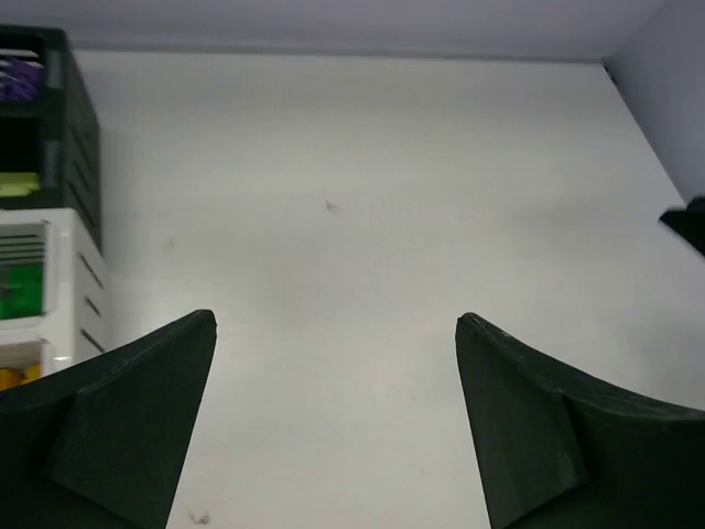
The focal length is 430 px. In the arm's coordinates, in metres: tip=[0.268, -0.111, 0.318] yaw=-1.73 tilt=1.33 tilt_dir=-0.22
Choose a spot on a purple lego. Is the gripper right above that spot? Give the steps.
Purple lego: pixel (22, 77)
Spot straight below the gripper: (260, 418)
Gap right in the picture ≈ -0.248 m
Gap up in the picture ≈ 0.272 m
Picture right, in the arm's axes = (cos(yaw), sin(yaw)) = (cos(-1.73), sin(-1.73)) = (-0.159, -0.987)
Picture up, in the arm's axes = (-sin(yaw), cos(yaw)) = (0.987, -0.159)
Move = gap right × picture right + gap up × picture up = -0.248 × (-0.159, -0.987) + 0.272 × (0.987, -0.159) = (0.308, 0.202) m
Target = tip + move = (0.268, -0.111) + (0.308, 0.202) = (0.576, 0.091) m
Distance to move = √(0.308² + 0.202²) = 0.368 m
Lined up (within 0.02 m)? 0.368 ≥ 0.02, so no
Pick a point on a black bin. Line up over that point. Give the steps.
Black bin: pixel (75, 132)
Spot straight below the gripper: (260, 418)
Gap right in the picture ≈ -0.193 m
Gap up in the picture ≈ 0.222 m
Picture right, in the arm's axes = (cos(yaw), sin(yaw)) = (cos(-1.73), sin(-1.73)) = (-0.159, -0.987)
Picture up, in the arm's axes = (-sin(yaw), cos(yaw)) = (0.987, -0.159)
Move = gap right × picture right + gap up × picture up = -0.193 × (-0.159, -0.987) + 0.222 × (0.987, -0.159) = (0.250, 0.155) m
Target = tip + move = (0.268, -0.111) + (0.250, 0.155) = (0.518, 0.044) m
Distance to move = √(0.250² + 0.155²) = 0.294 m
Lined up to begin with (within 0.02 m)? 0.294 ≥ 0.02, so no
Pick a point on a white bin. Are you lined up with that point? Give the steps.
White bin: pixel (64, 265)
Spot straight below the gripper: (260, 418)
Gap right in the picture ≈ -0.160 m
Gap up in the picture ≈ 0.086 m
Picture right, in the arm's axes = (cos(yaw), sin(yaw)) = (cos(-1.73), sin(-1.73)) = (-0.159, -0.987)
Picture up, in the arm's axes = (-sin(yaw), cos(yaw)) = (0.987, -0.159)
Move = gap right × picture right + gap up × picture up = -0.160 × (-0.159, -0.987) + 0.086 × (0.987, -0.159) = (0.110, 0.144) m
Target = tip + move = (0.268, -0.111) + (0.110, 0.144) = (0.378, 0.033) m
Distance to move = √(0.110² + 0.144²) = 0.181 m
Lined up (within 0.02 m)? 0.181 ≥ 0.02, so no
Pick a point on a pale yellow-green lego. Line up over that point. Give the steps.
Pale yellow-green lego: pixel (15, 185)
Spot straight below the gripper: (260, 418)
Gap right in the picture ≈ -0.241 m
Gap up in the picture ≈ 0.181 m
Picture right, in the arm's axes = (cos(yaw), sin(yaw)) = (cos(-1.73), sin(-1.73)) = (-0.159, -0.987)
Picture up, in the arm's axes = (-sin(yaw), cos(yaw)) = (0.987, -0.159)
Move = gap right × picture right + gap up × picture up = -0.241 × (-0.159, -0.987) + 0.181 × (0.987, -0.159) = (0.217, 0.209) m
Target = tip + move = (0.268, -0.111) + (0.217, 0.209) = (0.485, 0.098) m
Distance to move = √(0.217² + 0.209²) = 0.301 m
Lined up to begin with (within 0.02 m)? 0.301 ≥ 0.02, so no
